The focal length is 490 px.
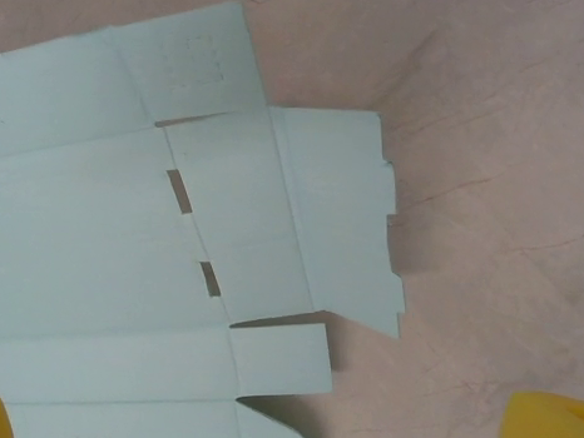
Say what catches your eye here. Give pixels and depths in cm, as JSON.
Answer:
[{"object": "blank", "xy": [64, 258], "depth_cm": 21.9}]

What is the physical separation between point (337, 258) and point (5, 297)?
0.17 m

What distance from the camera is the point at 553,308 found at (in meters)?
0.21

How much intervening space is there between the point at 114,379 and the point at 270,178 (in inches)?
5.77

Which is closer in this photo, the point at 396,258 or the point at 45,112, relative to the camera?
the point at 45,112

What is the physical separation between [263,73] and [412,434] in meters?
0.19

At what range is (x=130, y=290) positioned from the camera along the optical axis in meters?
0.23

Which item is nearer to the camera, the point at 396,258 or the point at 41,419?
the point at 396,258

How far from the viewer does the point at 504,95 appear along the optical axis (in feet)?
0.72

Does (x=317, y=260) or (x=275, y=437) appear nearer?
(x=317, y=260)

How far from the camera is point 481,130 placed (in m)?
0.22

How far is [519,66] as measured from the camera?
218 mm

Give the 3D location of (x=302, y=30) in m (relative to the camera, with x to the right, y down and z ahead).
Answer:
(0.005, -0.096, 0.254)

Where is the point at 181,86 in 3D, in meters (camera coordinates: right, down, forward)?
(-0.039, -0.046, 0.170)

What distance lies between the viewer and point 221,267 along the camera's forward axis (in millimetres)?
215

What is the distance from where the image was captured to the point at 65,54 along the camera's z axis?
16.6cm

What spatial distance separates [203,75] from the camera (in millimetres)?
167

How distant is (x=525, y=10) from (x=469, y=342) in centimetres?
14.3
